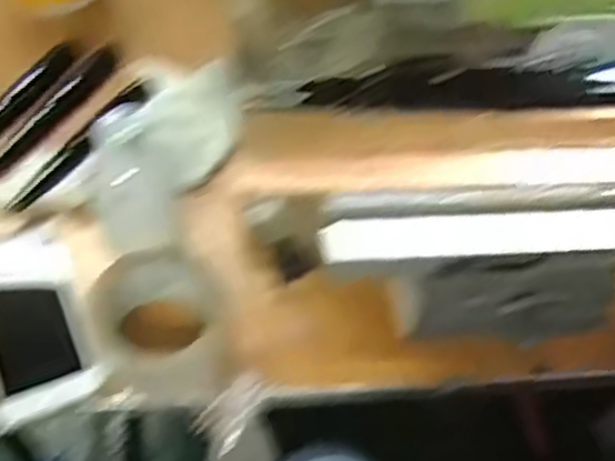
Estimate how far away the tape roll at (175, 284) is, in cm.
55.7
